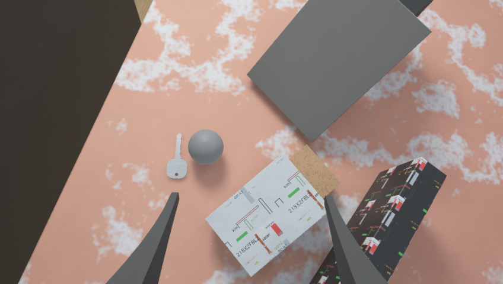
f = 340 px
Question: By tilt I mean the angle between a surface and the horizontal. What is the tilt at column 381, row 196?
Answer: About 90°

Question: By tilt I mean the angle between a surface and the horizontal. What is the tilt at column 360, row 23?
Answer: About 43°

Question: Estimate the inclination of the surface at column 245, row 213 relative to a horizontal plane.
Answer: About 17°

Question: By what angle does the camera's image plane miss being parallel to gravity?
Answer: About 73°

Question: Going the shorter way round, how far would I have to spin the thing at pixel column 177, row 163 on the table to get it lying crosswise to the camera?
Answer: About 89°

